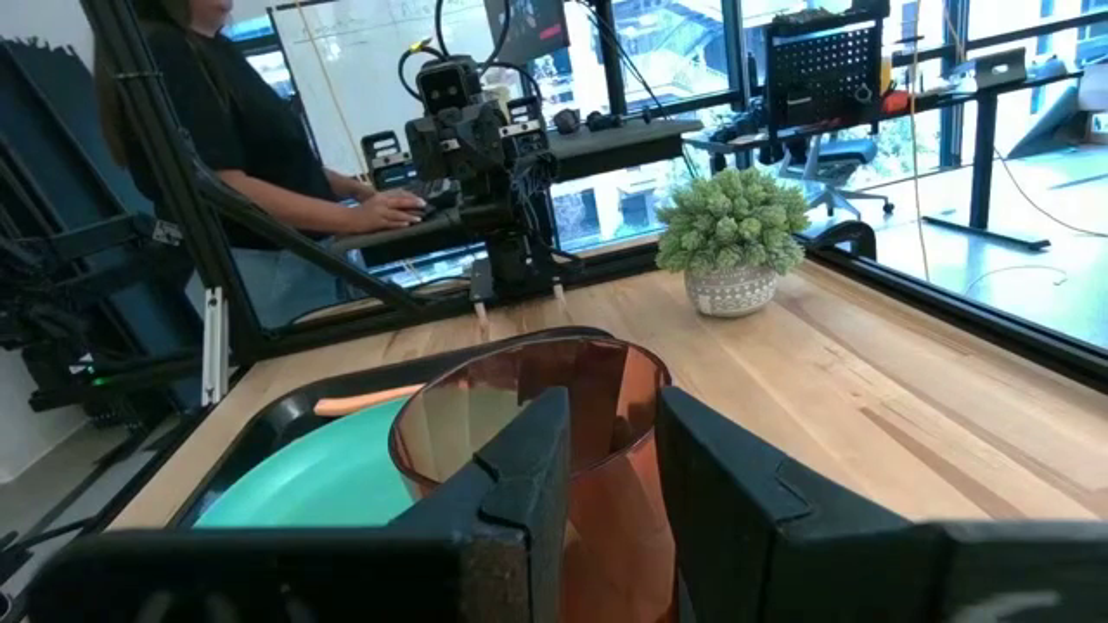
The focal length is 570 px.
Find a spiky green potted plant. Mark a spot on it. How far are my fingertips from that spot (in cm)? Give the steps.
Where the fingertips would meet: pixel (619, 409), depth: about 10.9 cm
Spiky green potted plant: pixel (733, 217), depth: about 54.2 cm
Forward = object depth - fingertip depth = 54.2 - 10.9 = 43.3 cm
Right of the fingertips: about 15.2 cm
Down from the fingertips: about -11.1 cm
Straight-line distance = sqrt(forward^2 + right^2 + down^2) = sqrt(43.3^2 + 15.2^2 + (-11.1)^2) = 47.2 cm
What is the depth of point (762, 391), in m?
0.450
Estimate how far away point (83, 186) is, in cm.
246.8
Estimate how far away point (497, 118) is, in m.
0.558
